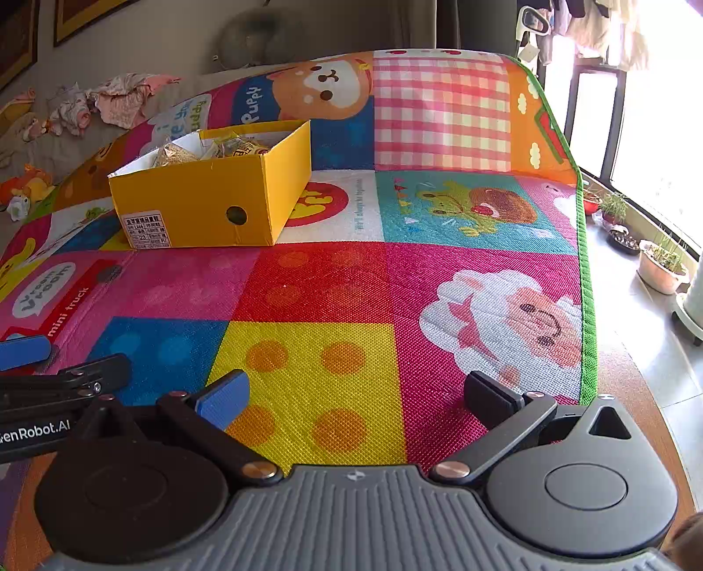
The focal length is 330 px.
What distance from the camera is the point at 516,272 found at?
9.45 inches

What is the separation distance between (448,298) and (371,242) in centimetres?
8.8

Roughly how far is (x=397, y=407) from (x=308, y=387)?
45mm

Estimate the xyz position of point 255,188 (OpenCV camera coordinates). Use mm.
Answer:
(-76, -81, 229)

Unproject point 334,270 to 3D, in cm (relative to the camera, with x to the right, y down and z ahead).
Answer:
(-1.7, -1.9, 23.7)

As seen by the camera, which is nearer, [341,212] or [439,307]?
[439,307]

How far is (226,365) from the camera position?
0.166 m

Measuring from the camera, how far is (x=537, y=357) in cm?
17.2

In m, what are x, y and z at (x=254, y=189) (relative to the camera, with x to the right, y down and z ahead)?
(-0.077, -0.081, 0.229)

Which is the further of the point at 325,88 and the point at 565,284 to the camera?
the point at 325,88

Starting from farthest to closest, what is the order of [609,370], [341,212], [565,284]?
[341,212], [565,284], [609,370]

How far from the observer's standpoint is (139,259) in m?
0.254

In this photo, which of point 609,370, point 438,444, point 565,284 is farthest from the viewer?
point 565,284

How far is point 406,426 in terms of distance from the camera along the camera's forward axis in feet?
0.464

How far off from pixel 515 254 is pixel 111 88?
1438 mm

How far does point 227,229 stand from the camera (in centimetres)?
25.0

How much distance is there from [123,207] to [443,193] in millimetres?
336

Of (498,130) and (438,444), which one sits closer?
(438,444)

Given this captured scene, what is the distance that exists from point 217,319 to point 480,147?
39.4 centimetres

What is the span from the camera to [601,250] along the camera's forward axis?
1435 millimetres

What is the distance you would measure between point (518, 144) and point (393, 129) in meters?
0.183

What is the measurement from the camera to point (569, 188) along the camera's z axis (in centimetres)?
37.9

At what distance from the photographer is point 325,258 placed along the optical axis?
250mm
